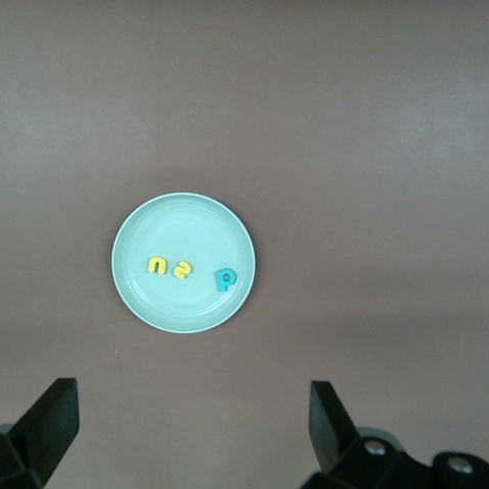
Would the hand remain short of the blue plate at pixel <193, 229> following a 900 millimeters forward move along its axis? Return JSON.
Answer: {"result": false}
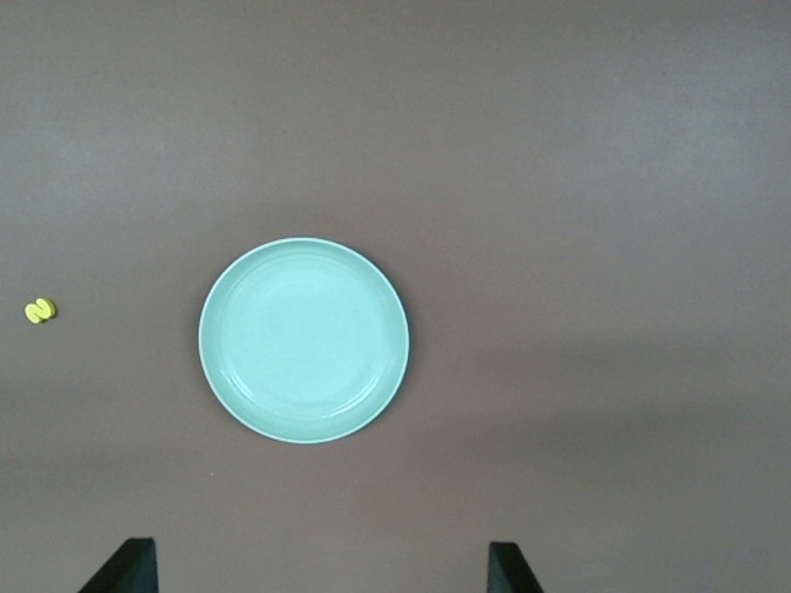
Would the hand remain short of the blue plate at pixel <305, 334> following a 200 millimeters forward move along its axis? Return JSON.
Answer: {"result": true}
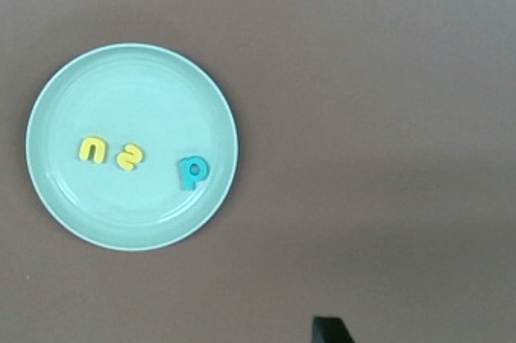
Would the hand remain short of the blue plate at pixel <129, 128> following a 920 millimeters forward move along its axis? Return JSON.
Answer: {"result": false}
